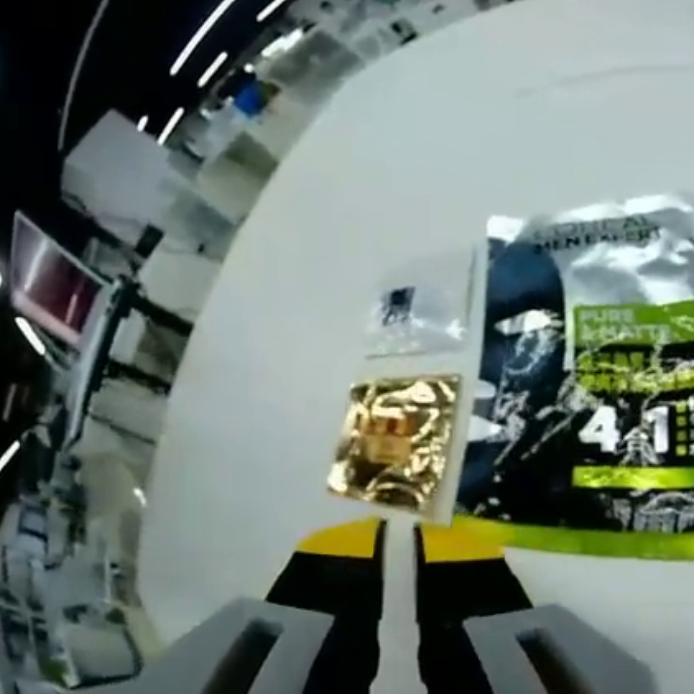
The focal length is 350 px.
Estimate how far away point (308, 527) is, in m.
0.175
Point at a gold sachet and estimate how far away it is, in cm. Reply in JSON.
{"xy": [393, 446], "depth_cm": 16.4}
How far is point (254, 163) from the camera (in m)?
2.708
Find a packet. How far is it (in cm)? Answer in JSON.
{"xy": [620, 446], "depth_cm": 10.1}
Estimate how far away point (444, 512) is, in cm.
13.6
